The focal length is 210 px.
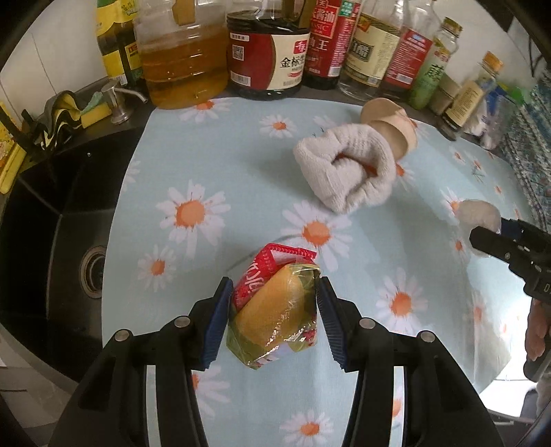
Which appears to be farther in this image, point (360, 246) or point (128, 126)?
point (128, 126)

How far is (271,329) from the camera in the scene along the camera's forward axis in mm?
89

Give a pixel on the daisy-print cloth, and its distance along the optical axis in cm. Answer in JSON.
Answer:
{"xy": [214, 165], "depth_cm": 18.9}

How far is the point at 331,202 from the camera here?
0.161 meters

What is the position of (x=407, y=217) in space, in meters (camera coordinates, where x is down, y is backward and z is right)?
(-0.013, -0.186, 0.132)

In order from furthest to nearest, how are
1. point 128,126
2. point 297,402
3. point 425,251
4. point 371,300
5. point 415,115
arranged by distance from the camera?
1. point 415,115
2. point 128,126
3. point 425,251
4. point 371,300
5. point 297,402

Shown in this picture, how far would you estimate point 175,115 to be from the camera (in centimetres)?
21.4

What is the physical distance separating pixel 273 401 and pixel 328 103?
0.330 meters

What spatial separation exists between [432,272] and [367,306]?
83 mm

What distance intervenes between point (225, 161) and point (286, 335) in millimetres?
161

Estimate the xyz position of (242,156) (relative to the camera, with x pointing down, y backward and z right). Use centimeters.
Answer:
(-7.0, -19.5, -3.3)

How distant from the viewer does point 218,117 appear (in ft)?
0.711

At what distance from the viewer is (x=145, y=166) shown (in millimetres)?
183

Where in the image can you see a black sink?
[52,224]

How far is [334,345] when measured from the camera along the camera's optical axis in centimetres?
7.5

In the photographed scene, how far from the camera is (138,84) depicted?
0.203 meters

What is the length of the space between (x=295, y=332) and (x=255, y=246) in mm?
82

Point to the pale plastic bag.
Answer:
[479,211]

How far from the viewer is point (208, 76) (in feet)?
0.673

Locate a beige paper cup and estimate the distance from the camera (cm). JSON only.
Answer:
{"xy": [389, 124], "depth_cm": 15.9}

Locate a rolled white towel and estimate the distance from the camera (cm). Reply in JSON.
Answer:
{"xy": [344, 172], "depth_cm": 14.6}

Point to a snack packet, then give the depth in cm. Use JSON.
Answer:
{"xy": [276, 309], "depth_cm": 9.4}

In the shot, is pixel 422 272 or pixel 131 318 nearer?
pixel 131 318
